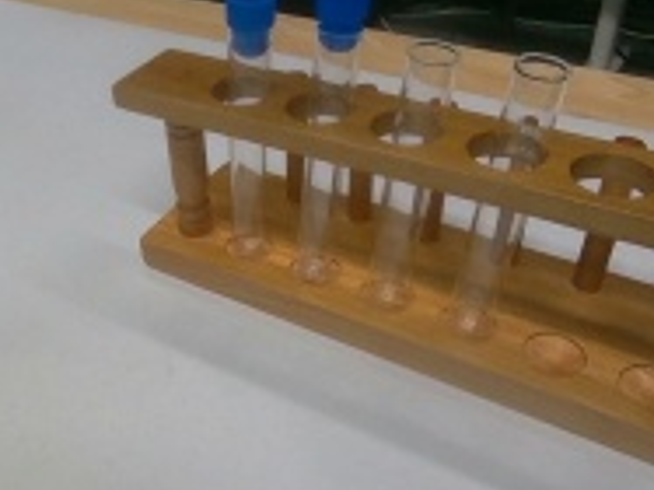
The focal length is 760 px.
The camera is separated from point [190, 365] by 0.276m.
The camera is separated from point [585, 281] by 0.285m.
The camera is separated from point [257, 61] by 0.245m.
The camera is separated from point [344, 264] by 0.298m.
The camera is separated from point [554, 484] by 0.241m.
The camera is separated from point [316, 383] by 0.270m.
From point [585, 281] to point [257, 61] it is 0.141m.
